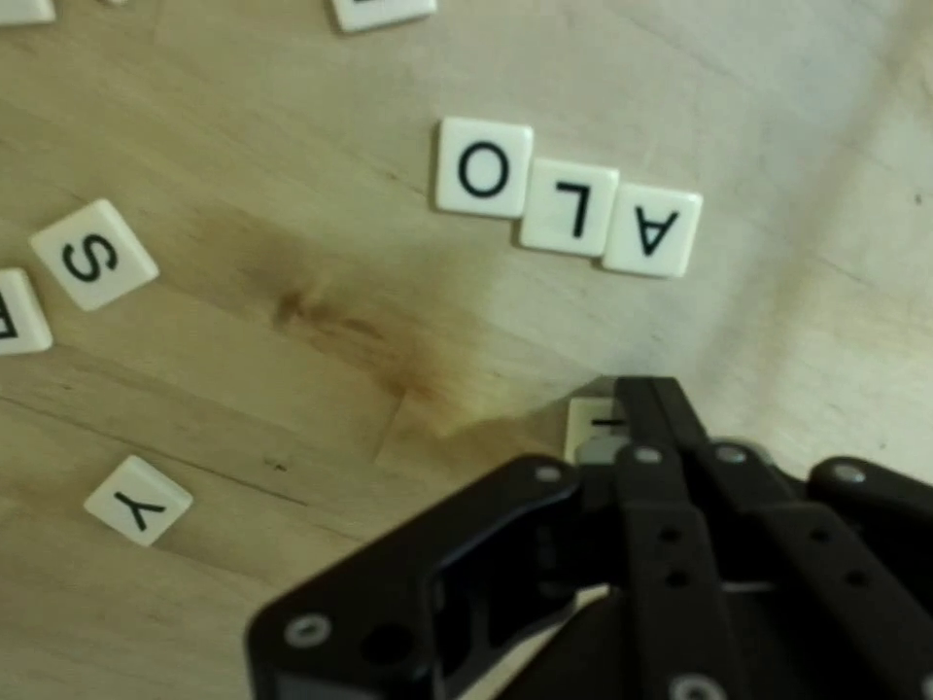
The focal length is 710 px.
[request] 3 cm of clearance, enough for the tile at (96, 259)? Yes or no?
[reply] yes
